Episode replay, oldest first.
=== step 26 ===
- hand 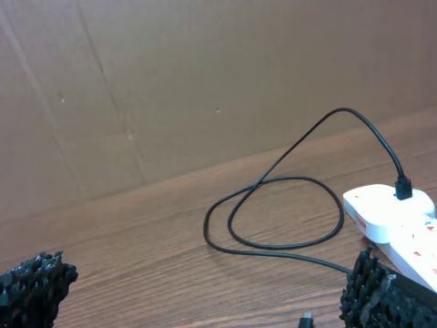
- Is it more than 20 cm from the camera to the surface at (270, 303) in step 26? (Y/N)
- Y.
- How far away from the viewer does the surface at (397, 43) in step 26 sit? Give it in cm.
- The camera depth at the surface at (397, 43) in step 26 is 58.6 cm.
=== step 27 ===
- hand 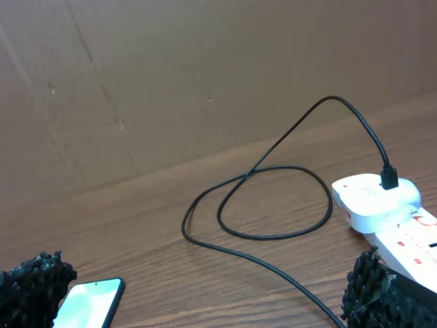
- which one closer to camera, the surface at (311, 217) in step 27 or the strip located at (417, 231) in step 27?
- Measured from the camera, the closer of the surface at (311, 217) in step 27 and the strip located at (417, 231) in step 27 is the strip located at (417, 231) in step 27.
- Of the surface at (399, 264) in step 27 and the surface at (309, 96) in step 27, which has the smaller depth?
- Checking the surface at (399, 264) in step 27 against the surface at (309, 96) in step 27, the one with less depth is the surface at (399, 264) in step 27.
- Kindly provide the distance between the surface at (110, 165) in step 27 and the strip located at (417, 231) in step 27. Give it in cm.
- In the real scene, the surface at (110, 165) in step 27 and the strip located at (417, 231) in step 27 are separated by 55.7 cm, point to point.
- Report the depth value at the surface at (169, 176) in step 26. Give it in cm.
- The distance from the camera to the surface at (169, 176) in step 26 is 65.5 cm.
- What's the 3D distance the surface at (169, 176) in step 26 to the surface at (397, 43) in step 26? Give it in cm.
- The actual distance between the surface at (169, 176) in step 26 and the surface at (397, 43) in step 26 is close to 53.6 cm.
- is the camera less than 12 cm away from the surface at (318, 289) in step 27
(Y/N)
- N.
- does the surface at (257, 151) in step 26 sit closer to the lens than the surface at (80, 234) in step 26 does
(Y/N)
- N.
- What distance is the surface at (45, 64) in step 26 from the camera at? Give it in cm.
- From where the picture was taken, the surface at (45, 64) in step 26 is about 54.9 cm away.
